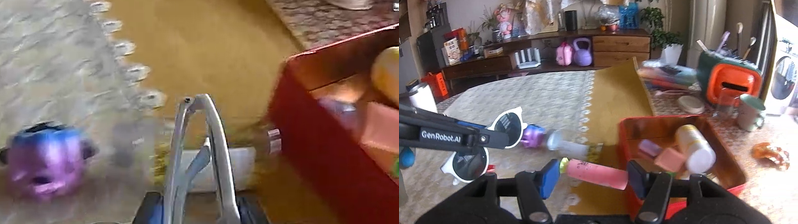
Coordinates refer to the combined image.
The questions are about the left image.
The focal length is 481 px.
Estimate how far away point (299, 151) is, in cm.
34.6
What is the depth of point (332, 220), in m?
0.32
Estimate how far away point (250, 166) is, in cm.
30.2
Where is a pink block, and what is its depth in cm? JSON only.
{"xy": [384, 127], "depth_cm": 38.1}
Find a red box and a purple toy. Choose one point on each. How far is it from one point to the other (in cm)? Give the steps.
Red box: pixel (334, 169), depth ≈ 31.8 cm
Purple toy: pixel (45, 169), depth ≈ 27.5 cm
Offset across the image ≈ 18.4 cm
Depth offset = 31.8 − 27.5 = 4.3 cm
Straight-line distance = √(offset across the image² + depth offset²) = √(18.4² + 4.3²) = 18.9 cm
